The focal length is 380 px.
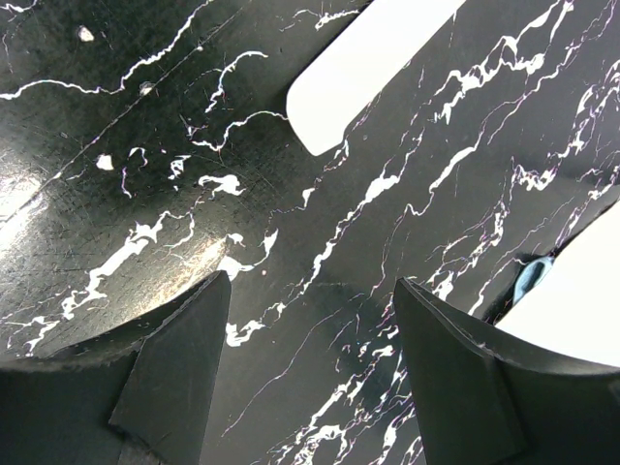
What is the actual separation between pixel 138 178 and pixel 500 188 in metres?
0.27

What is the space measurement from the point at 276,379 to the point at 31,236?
0.536ft

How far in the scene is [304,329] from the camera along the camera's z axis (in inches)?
9.84

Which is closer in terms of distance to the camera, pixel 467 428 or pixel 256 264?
pixel 467 428

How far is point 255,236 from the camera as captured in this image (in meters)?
0.21

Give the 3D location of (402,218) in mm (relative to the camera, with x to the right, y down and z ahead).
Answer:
(61, -13, 263)

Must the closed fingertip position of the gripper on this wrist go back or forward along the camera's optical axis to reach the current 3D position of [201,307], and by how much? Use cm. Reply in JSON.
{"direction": "back", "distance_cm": 3.5}

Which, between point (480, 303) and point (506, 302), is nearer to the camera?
point (480, 303)

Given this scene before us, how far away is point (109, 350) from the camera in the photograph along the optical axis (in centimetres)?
7.7

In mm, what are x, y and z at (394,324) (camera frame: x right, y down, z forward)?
(63, 68, 296)

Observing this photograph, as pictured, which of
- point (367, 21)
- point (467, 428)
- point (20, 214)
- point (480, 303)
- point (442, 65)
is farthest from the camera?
point (480, 303)

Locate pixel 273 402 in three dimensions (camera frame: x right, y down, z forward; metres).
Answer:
(-0.027, 0.113, 0.257)

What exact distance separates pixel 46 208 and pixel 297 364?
0.17 metres

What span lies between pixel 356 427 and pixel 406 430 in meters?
0.07

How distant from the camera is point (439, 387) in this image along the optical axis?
0.10 metres

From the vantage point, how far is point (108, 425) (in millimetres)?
64

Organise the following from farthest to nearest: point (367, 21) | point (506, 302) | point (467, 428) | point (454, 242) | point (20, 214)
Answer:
point (506, 302) → point (454, 242) → point (367, 21) → point (20, 214) → point (467, 428)

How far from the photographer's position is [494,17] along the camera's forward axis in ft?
0.81

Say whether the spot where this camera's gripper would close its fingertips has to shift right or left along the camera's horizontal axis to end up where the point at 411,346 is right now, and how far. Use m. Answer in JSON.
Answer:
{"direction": "right", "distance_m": 0.034}

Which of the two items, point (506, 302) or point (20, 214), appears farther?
point (506, 302)

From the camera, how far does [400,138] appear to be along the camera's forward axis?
9.41 inches

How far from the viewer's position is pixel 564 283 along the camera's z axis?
1.230ft

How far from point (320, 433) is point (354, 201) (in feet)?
0.61

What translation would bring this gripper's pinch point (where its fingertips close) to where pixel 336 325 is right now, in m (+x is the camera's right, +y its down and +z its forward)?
(0.018, 0.043, 0.115)

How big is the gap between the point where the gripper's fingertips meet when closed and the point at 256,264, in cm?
7.3

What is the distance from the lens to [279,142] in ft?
0.65

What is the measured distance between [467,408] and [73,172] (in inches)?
6.52
